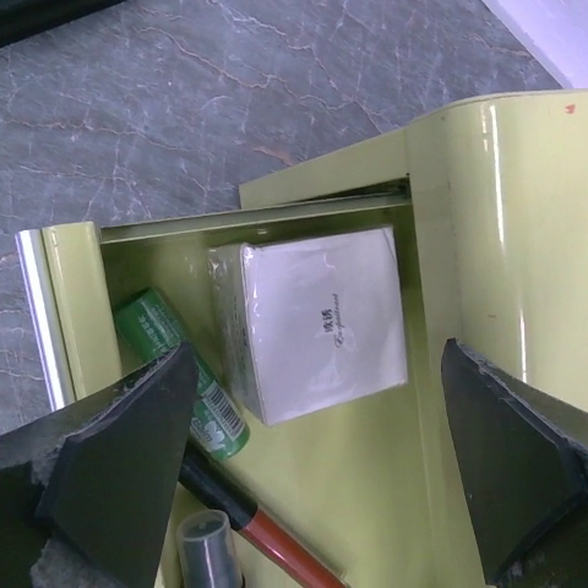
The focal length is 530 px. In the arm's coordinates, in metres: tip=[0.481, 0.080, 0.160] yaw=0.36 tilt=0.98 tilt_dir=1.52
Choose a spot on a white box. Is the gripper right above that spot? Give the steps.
White box: at (306, 293)
Spot straight below the gripper: (282, 347)
Offset right in the picture ≈ 0.008 m
Offset up in the picture ≈ 0.017 m
Picture right, in the arm's axes = (cos(yaw), sin(yaw)) = (cos(0.36), sin(0.36)) = (0.936, 0.352)
Picture up, in the arm's axes = (-sin(yaw), cos(yaw)) = (-0.352, 0.936)
Move = offset right · picture right + offset up · picture up = 0.008 · (0.936, 0.352) + 0.017 · (-0.352, 0.936) = (0.002, 0.019) m
New position = tip + move = (0.481, 0.080) + (0.002, 0.019) = (0.483, 0.099) m
Distance to move = √(0.002² + 0.019²) = 0.019 m
Lined up (within 0.02 m)? 0.019 < 0.02, so yes
